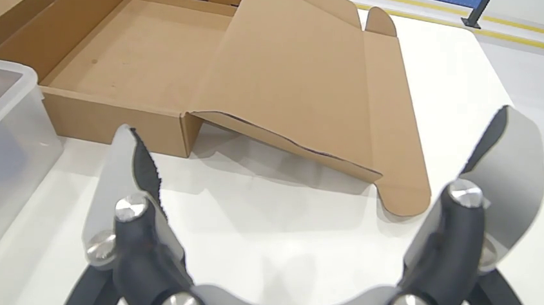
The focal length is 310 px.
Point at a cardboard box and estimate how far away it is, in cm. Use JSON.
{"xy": [160, 45], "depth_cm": 43.3}
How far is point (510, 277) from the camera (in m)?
0.283
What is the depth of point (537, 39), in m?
2.433
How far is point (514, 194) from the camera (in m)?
0.080
